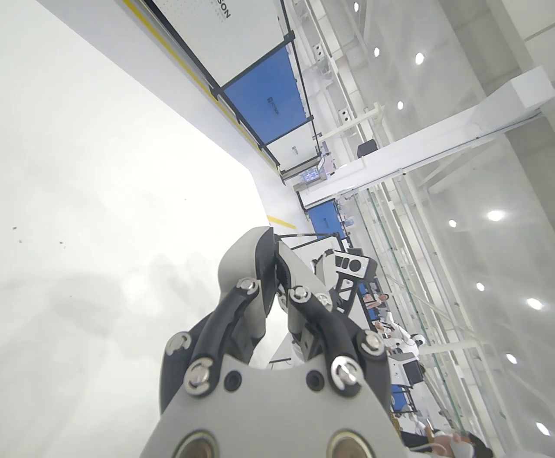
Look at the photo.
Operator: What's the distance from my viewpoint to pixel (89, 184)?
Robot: 0.2 m
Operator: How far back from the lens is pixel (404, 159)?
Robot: 2.5 m
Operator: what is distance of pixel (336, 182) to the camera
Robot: 3.1 m
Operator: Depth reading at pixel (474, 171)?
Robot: 2.6 m
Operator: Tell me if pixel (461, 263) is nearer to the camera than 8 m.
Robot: yes
